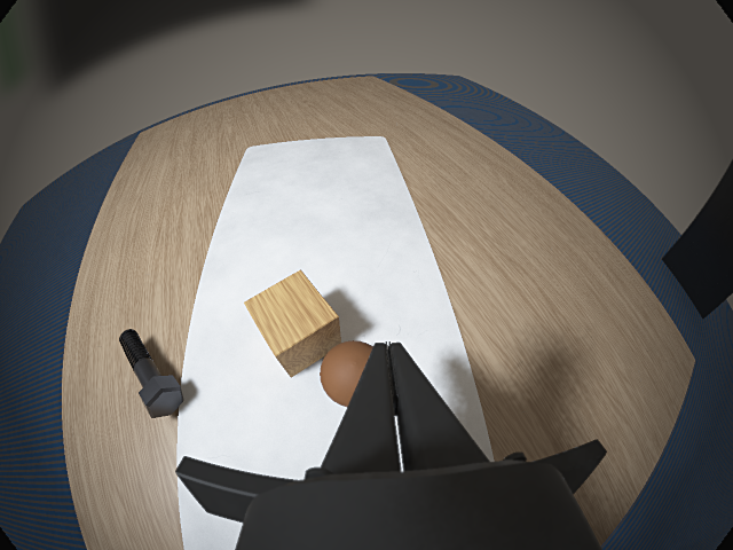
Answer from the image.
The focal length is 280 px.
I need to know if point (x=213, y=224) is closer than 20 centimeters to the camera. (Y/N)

N.

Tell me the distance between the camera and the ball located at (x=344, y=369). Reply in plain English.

It's about 14.6 centimeters away.

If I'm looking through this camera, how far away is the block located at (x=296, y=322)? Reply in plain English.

Depth: 15.9 centimeters.

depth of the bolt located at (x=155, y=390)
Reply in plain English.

13.5 centimeters, roughly.

